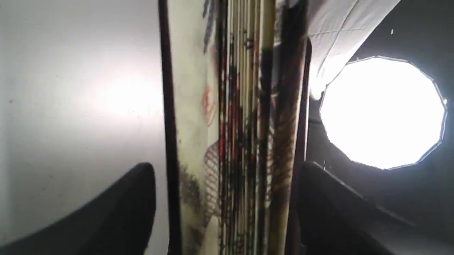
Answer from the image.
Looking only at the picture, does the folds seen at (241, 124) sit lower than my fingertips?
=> No.
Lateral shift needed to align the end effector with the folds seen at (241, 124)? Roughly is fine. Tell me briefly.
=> Best guess: 7 millimetres right.
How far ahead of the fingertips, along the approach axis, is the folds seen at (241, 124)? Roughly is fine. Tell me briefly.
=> Approx. 31 millimetres.
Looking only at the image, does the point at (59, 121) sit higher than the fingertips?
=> Yes.
